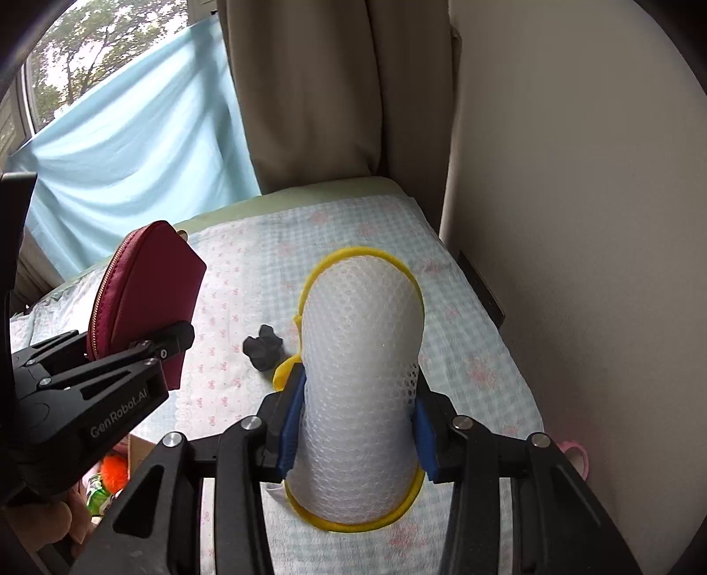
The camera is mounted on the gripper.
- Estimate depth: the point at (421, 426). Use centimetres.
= 8.2
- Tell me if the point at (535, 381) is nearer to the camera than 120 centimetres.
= Yes
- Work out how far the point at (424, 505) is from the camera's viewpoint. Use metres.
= 0.253
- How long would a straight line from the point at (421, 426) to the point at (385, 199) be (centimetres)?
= 62.0
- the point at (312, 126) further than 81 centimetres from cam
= No
